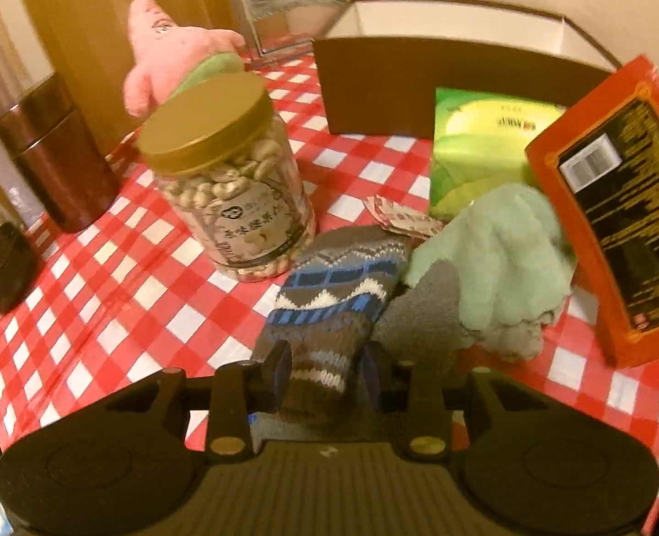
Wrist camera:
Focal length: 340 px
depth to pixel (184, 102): 20 cm.
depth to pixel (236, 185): 20 cm.
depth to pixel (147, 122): 20 cm.
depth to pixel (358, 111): 34 cm.
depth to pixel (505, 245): 18 cm.
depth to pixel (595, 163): 14 cm.
